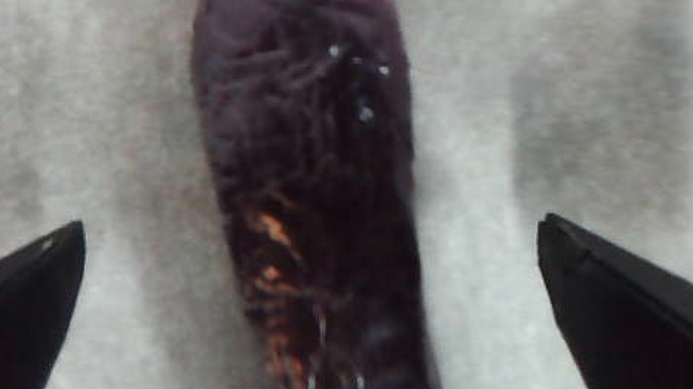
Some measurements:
<question>What's the horizontal offset of the dark purple eggplant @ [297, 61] from the tool tip in this view?</question>
<answer>0.1 inches left.</answer>
<question>Up or down in the image to point at the dark purple eggplant?</question>
<answer>Up.</answer>
